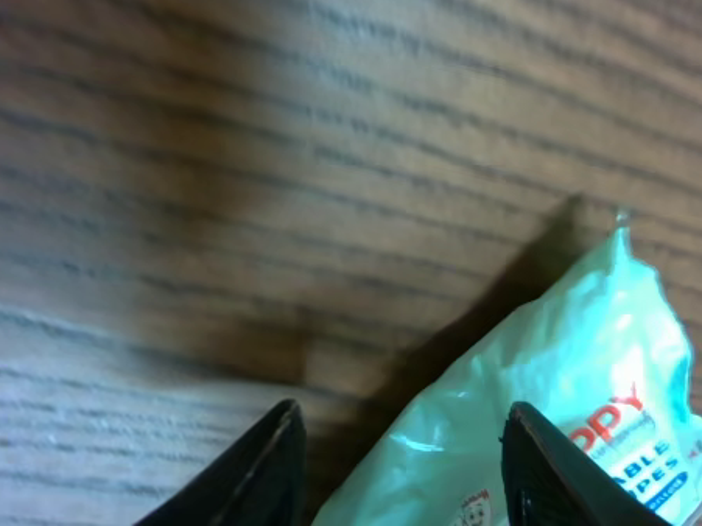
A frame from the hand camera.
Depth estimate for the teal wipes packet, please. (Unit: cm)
10.7
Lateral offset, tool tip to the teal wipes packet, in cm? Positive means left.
-3.9
